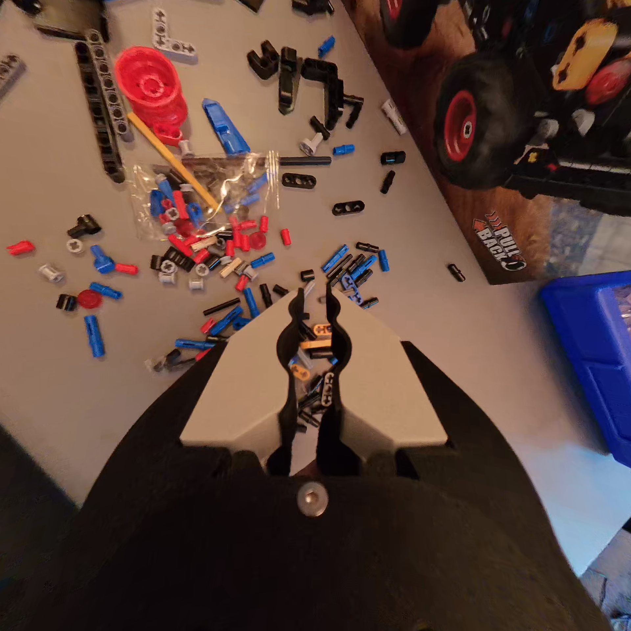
Question: In this picture, how far from the camera is the blue bin seen at (x=597, y=358)?
A: 4.3 in B: 7.8 in C: 13.8 in D: 2.4 in
Answer: B

Question: Pixel (x=213, y=102) — depth?
A: 1.9 in B: 4.3 in C: 6.4 in D: 2.8 in
Answer: C

Question: What is the depth value of pixel (x=9, y=600)?
A: 16.5 in B: 29.7 in C: 5.1 in D: 9.2 in
Answer: C

Question: camera to pixel (x=469, y=171) longer than camera to pixel (x=523, y=333)?
A: No B: Yes
Answer: A

Question: Estimate how far the blue bin seen at (x=597, y=358) lies from pixel (x=523, y=333) in the physical scene.
A: 0.9 in B: 1.8 in
Answer: B

Question: Estimate how far from the lens pixel (x=424, y=424) is.
A: 1.6 in B: 2.6 in C: 0.9 in
Answer: B

Question: Camera-to-pixel (x=126, y=384) range?
A: 9.7 in B: 14.9 in C: 6.3 in
Answer: C

